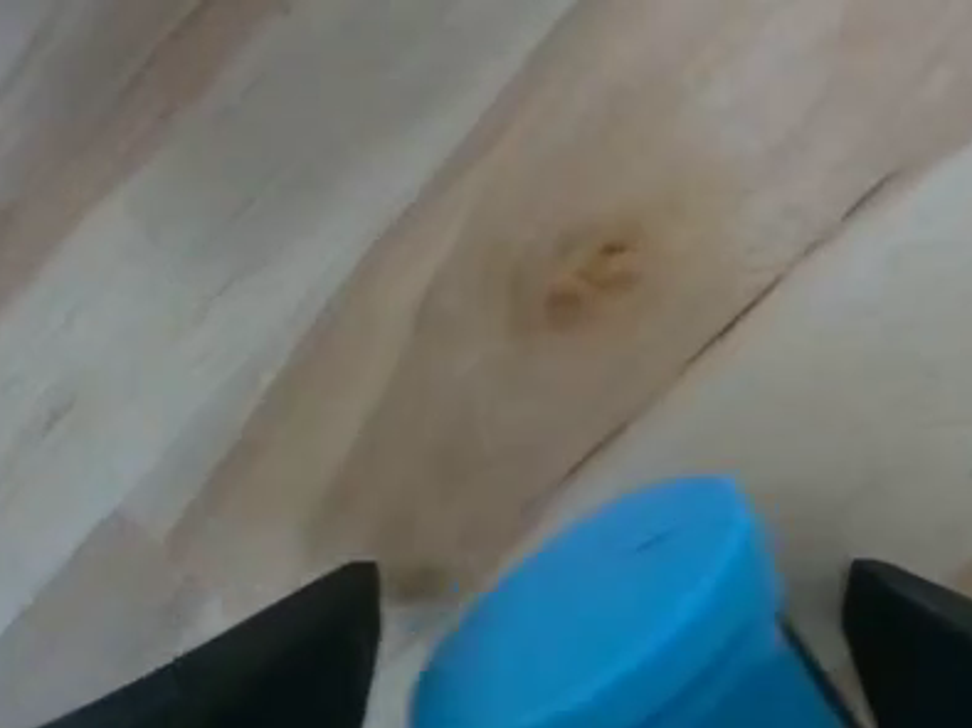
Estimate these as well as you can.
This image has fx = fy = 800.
[request] Give a pixel on a round blue cap, and its distance along the optical axis in metres. Answer in JSON.
[reply] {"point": [600, 647], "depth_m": 0.084}
